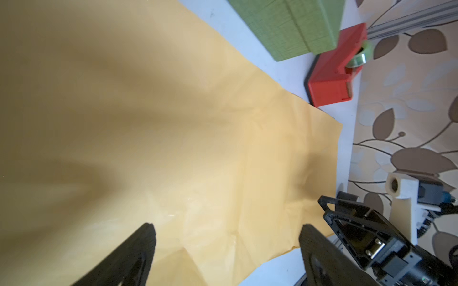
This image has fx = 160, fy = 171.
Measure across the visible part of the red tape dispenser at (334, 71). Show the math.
Physical size: about 15.7 cm
Opposite edges: (323, 106), (350, 26)
Size in the image = sqrt((350 - 323)^2 + (106 - 26)^2) = 84 px
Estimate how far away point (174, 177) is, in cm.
14.4
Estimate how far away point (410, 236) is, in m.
0.23
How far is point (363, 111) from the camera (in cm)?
63.8
